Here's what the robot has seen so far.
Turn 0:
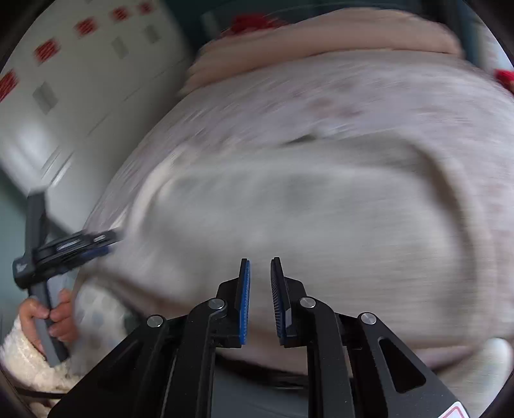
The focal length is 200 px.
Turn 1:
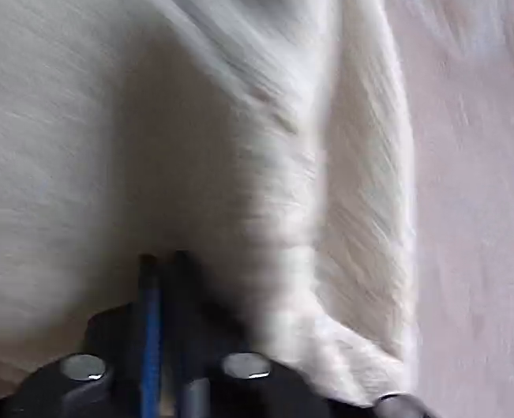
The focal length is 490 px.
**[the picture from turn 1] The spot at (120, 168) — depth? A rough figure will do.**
About 122 mm

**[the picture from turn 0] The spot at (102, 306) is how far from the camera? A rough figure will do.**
About 234 mm

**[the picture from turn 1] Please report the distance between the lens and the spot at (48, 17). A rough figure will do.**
About 136 mm

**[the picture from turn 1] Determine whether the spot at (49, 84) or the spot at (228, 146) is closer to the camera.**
The spot at (228, 146)

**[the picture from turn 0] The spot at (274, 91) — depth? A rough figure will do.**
About 459 mm

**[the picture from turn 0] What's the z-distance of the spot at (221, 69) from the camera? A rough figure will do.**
About 780 mm

